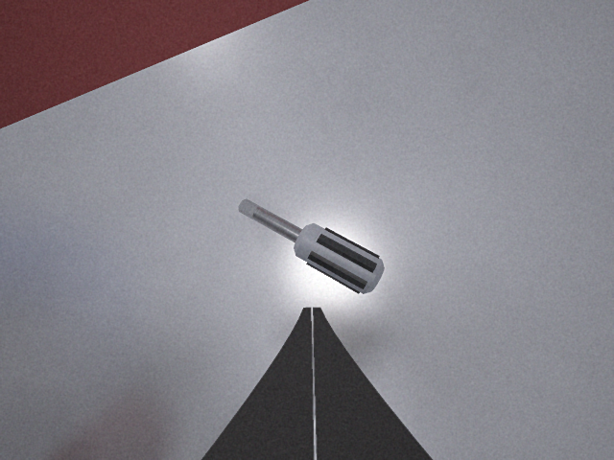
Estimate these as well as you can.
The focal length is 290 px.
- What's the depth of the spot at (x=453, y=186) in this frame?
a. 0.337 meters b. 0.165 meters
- b. 0.165 meters
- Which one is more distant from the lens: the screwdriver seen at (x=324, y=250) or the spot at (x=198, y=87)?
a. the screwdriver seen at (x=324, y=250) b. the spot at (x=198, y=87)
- b. the spot at (x=198, y=87)
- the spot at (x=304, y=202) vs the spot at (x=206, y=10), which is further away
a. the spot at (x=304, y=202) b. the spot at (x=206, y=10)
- b. the spot at (x=206, y=10)
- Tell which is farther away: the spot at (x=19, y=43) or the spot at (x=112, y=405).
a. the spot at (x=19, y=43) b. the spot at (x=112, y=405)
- a. the spot at (x=19, y=43)
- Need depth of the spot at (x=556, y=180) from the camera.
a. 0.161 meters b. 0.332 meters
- a. 0.161 meters
